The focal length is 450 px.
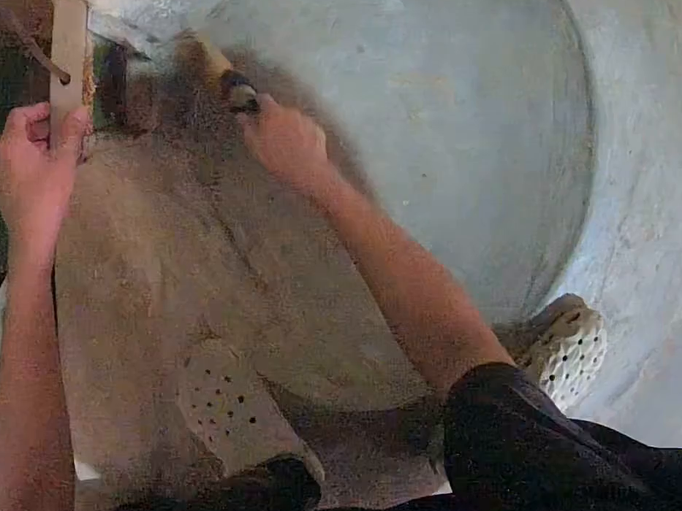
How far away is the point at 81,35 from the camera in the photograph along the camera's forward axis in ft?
1.15

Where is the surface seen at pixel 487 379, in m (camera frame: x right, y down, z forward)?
(0.140, 0.109, 0.385)

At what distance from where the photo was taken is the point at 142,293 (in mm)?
500

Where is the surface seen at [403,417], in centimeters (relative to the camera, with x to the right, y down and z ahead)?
(10.1, 22.9, 61.7)

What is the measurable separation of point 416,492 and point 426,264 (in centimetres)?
38.4

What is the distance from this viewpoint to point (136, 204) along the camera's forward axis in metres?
0.49

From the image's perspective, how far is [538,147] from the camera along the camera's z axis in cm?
54.7

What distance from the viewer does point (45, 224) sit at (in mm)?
310

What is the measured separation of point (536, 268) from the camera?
0.56 meters

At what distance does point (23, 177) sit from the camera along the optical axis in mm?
302

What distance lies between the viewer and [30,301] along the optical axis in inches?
11.82

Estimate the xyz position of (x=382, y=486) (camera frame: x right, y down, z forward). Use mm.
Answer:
(82, 333, 599)

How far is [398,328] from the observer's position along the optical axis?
0.43 meters
